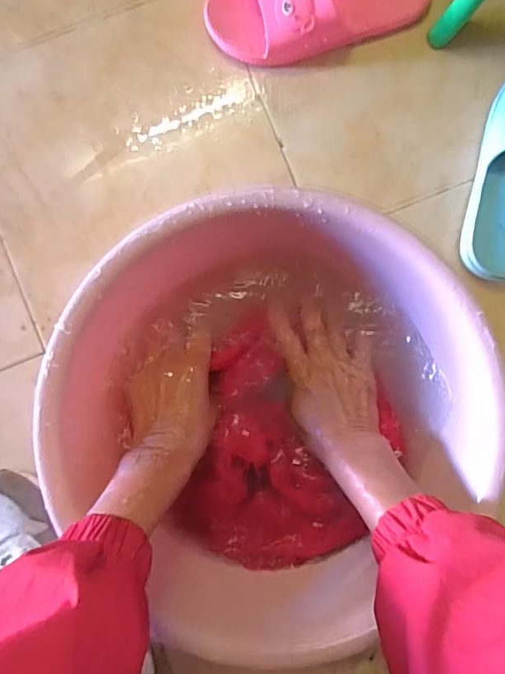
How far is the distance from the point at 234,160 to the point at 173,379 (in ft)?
0.794

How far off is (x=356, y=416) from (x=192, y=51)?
401 millimetres

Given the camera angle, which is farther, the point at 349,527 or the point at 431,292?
the point at 349,527

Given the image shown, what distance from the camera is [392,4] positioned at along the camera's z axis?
0.478 meters

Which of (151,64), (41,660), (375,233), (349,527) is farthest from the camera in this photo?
(151,64)

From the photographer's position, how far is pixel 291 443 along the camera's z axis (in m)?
0.454

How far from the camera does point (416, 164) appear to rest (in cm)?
49.7

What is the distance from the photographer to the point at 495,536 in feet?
0.948

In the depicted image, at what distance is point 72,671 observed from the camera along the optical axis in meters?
0.235

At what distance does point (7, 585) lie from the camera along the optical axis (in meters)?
0.268

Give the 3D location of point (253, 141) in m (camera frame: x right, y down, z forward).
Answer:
(0.001, -0.204, 0.501)

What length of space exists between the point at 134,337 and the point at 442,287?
258 millimetres

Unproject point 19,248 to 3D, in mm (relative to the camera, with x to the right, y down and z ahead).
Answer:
(-238, -91, 505)

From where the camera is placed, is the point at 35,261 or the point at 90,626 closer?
the point at 90,626

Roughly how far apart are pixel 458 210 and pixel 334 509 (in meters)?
0.322

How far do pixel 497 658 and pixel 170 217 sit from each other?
325 millimetres

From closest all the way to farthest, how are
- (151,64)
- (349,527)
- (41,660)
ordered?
(41,660) < (349,527) < (151,64)

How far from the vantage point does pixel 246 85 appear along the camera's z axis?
0.497 meters

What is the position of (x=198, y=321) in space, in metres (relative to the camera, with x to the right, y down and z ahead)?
(-0.049, -0.015, 0.454)

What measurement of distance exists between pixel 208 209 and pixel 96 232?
0.622 feet

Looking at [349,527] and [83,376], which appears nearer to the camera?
[83,376]

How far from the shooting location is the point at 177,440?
0.384 m

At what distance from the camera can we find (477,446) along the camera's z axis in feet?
1.236
